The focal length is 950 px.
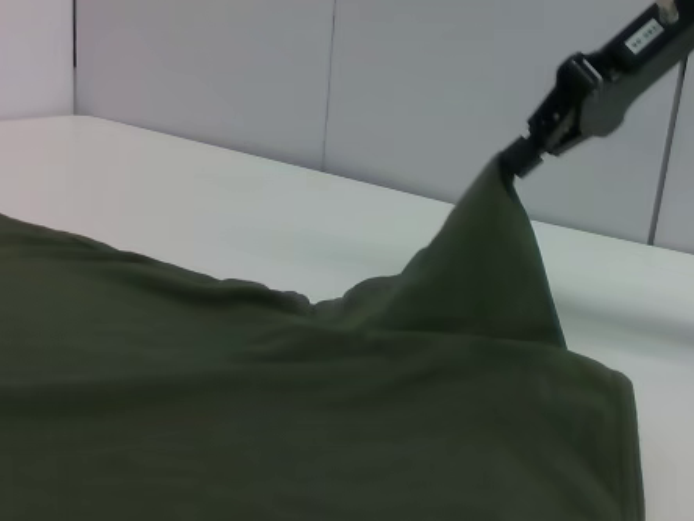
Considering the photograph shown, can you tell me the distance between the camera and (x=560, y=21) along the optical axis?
88.2 cm

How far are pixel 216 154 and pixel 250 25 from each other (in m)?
0.148

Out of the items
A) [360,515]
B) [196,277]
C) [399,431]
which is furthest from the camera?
[196,277]

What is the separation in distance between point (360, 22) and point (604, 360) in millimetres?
516

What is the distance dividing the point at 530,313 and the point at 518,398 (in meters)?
0.097

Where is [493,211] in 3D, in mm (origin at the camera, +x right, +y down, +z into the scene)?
(94, -31, 610)

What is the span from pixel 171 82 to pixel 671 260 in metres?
0.622

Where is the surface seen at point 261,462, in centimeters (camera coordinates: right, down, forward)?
(-4.0, 9.4, 44.8)

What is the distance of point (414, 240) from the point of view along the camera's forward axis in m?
0.836

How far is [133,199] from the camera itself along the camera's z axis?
0.877m

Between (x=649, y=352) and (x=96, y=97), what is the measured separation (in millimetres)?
824

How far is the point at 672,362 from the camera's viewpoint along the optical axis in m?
0.617

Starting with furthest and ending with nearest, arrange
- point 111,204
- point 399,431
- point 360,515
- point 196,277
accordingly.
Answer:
1. point 111,204
2. point 196,277
3. point 399,431
4. point 360,515

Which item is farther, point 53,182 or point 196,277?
point 53,182

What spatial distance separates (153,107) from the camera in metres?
1.169

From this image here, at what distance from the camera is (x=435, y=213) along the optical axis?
934 mm

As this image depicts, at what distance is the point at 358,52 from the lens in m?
1.002

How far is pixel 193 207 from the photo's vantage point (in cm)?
87.2

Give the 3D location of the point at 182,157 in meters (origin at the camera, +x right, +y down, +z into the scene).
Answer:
(-0.183, -0.115, 1.065)

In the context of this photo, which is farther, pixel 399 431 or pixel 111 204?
pixel 111 204

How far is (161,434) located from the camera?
463 millimetres

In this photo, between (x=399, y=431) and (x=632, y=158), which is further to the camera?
(x=632, y=158)

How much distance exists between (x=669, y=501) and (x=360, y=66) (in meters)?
0.654
